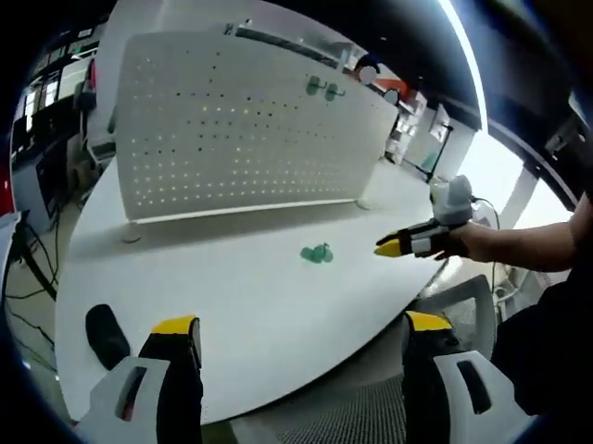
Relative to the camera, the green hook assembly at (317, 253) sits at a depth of 40 cm.
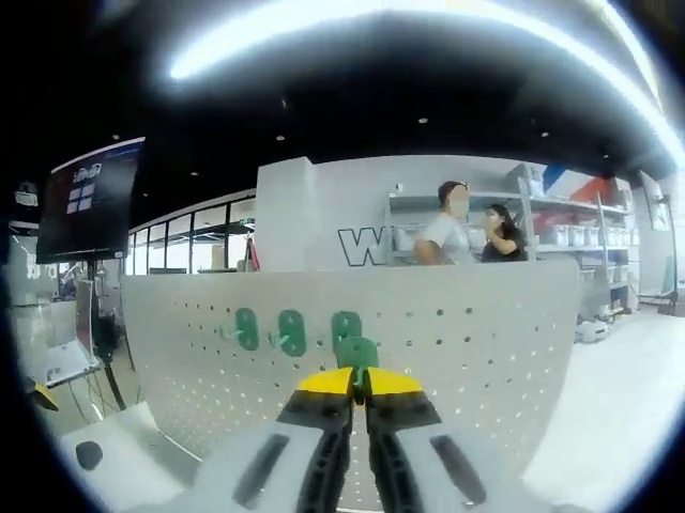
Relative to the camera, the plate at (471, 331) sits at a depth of 17 cm.
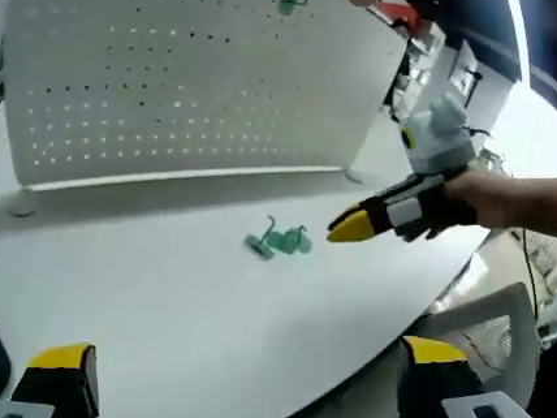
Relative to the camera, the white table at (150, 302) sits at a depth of 25 cm.
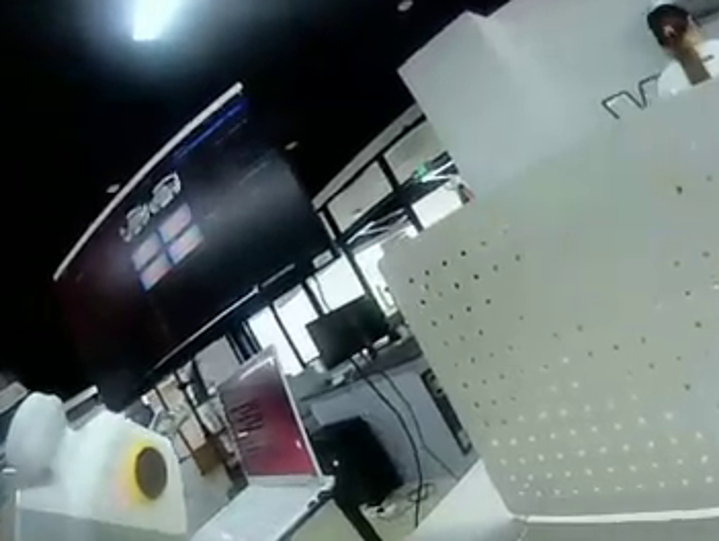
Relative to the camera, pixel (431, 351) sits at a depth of 47 cm.
